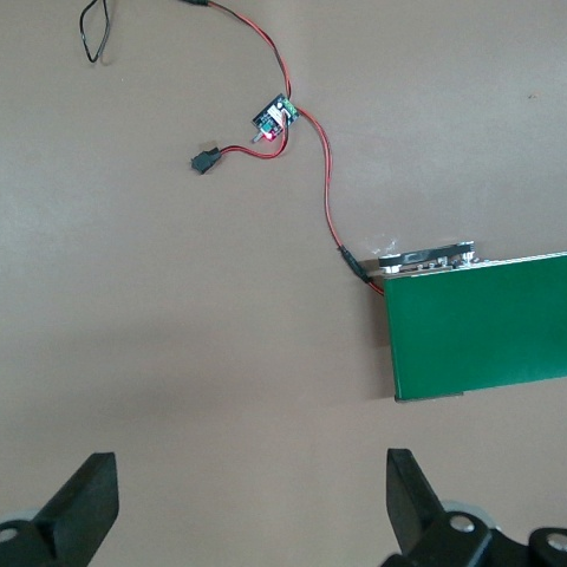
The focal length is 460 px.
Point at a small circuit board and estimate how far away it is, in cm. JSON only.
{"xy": [281, 112], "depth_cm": 56.4}
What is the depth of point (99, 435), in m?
0.63
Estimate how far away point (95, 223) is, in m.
0.59
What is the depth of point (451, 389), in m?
0.55
